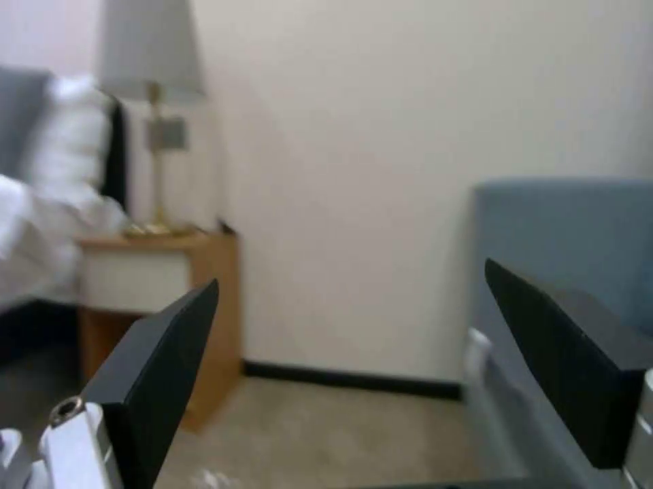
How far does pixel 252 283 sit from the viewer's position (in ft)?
4.152

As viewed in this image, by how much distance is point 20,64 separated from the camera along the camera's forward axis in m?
1.348

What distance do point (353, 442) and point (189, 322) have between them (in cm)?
96.3

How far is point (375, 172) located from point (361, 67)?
0.889 ft

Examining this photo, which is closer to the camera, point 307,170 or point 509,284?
point 509,284

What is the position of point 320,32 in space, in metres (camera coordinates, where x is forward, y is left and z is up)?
(1.146, 0.020, 0.541)

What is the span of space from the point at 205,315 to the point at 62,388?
1.361 meters

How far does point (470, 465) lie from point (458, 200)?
23.38 inches

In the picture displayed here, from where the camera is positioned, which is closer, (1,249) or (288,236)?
(1,249)

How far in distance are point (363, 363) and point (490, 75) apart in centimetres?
83.5

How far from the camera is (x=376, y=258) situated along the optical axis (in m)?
1.168

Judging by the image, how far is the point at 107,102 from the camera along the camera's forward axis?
125.3 cm

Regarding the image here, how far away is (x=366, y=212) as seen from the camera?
45.84 inches

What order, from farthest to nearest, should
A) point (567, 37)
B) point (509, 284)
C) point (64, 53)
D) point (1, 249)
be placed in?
point (64, 53)
point (567, 37)
point (1, 249)
point (509, 284)

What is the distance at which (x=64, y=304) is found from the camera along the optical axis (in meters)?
1.031

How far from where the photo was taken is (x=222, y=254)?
44.23 inches

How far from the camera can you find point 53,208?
1.044 m

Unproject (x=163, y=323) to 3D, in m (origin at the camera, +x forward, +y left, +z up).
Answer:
(0.098, 0.048, -0.018)

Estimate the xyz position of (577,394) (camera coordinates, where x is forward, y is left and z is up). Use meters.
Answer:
(0.085, -0.065, -0.030)

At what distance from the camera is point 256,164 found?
4.039 ft

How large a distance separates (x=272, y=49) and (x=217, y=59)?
21.4cm

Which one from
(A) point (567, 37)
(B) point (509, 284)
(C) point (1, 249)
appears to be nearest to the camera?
(B) point (509, 284)

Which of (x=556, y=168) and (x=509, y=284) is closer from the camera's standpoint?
(x=509, y=284)
